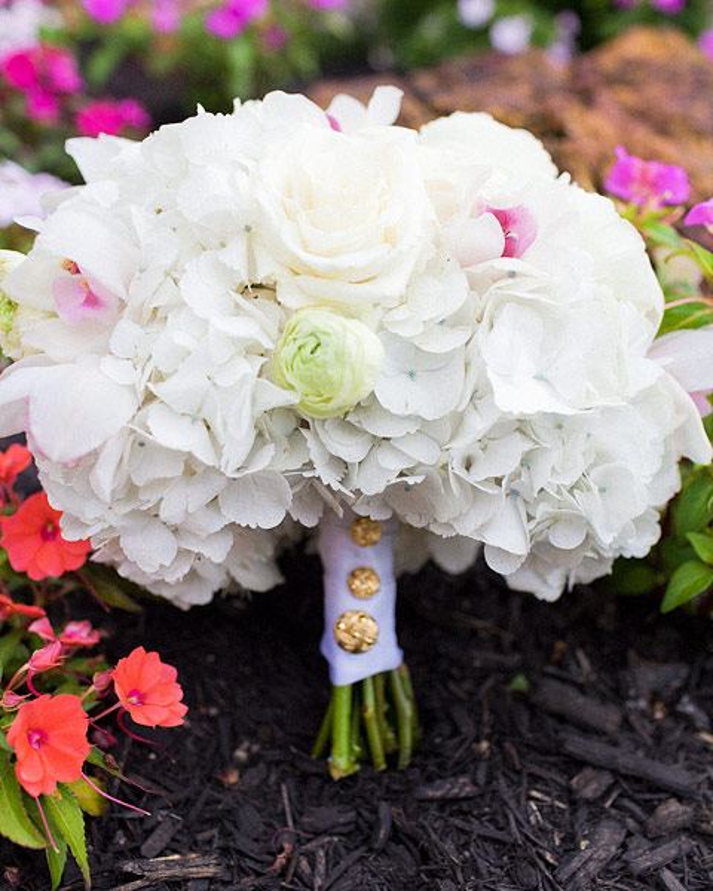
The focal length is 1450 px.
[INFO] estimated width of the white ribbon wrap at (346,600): 4 cm.
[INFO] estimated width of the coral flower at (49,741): 4 cm.
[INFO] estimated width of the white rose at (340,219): 8 cm.
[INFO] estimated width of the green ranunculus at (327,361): 5 cm.
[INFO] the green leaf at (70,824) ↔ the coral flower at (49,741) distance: 5 cm.
